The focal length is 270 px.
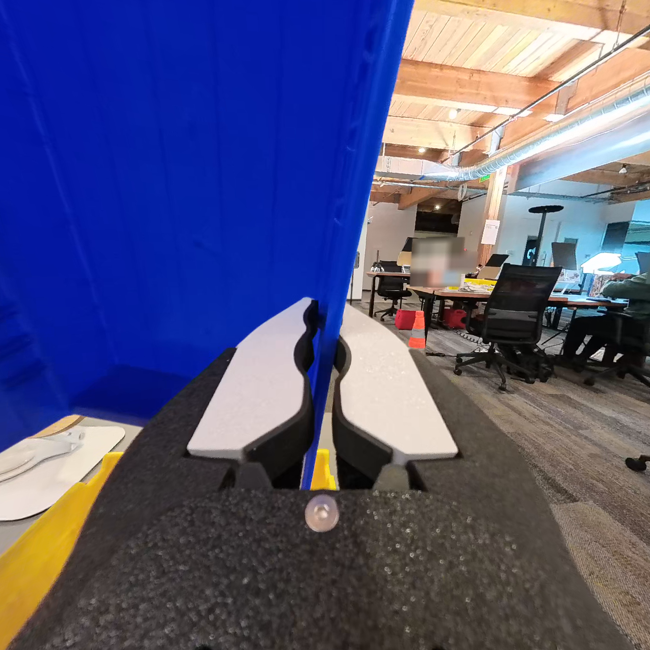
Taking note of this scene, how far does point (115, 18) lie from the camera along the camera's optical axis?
0.443ft

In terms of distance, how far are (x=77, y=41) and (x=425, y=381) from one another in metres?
0.235

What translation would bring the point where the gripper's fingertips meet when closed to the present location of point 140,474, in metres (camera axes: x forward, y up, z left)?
(-0.085, -0.042, 0.039)

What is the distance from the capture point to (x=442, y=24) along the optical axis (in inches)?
112.16

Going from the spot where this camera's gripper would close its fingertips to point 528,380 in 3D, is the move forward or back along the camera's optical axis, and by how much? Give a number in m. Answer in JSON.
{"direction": "forward", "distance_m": 2.350}

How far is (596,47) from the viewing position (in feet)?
9.871

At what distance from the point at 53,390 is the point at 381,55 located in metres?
0.271

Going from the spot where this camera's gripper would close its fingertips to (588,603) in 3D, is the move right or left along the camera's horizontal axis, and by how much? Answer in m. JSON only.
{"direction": "right", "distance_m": 0.043}

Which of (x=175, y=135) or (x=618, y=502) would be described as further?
(x=618, y=502)

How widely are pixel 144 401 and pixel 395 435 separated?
213mm

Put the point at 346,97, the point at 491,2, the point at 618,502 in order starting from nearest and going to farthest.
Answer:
the point at 346,97, the point at 618,502, the point at 491,2

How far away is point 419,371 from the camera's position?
0.280ft

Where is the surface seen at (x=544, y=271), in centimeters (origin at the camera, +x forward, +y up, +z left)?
(209.8, 41.0, -168.9)

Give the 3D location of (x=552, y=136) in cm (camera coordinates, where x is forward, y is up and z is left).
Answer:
(350.6, 242.7, -292.7)

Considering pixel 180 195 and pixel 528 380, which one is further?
pixel 528 380

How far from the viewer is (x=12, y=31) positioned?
141mm

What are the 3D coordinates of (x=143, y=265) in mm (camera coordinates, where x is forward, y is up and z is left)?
(194, 42, 129)

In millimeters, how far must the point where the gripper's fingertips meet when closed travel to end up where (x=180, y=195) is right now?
118

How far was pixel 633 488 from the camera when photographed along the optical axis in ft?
4.240

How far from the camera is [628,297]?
232.3 cm

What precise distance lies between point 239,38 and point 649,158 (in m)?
7.812

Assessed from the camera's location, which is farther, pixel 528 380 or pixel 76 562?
pixel 528 380

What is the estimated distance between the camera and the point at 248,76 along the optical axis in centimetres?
14.0

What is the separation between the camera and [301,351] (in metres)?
0.097

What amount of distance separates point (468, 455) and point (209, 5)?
21.2 centimetres

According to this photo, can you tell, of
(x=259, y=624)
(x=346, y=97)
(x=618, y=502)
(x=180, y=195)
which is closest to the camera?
(x=259, y=624)

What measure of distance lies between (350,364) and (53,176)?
0.739 ft
